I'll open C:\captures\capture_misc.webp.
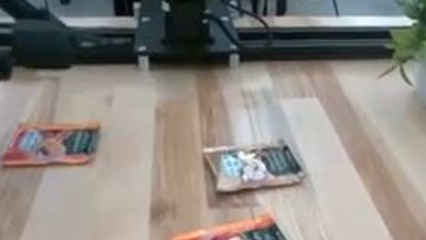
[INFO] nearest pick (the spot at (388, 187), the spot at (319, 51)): the spot at (388, 187)
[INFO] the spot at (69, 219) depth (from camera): 374 millimetres
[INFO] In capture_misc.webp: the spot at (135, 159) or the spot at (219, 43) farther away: the spot at (219, 43)
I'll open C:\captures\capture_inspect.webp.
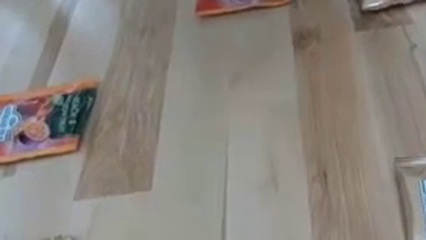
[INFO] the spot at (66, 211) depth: 287 millimetres
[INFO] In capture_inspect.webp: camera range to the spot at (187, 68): 353 millimetres
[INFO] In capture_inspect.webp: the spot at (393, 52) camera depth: 315 millimetres
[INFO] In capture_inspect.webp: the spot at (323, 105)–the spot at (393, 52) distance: 63 millimetres
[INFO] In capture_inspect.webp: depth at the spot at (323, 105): 297 millimetres
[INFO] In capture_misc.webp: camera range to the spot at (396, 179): 410 millimetres
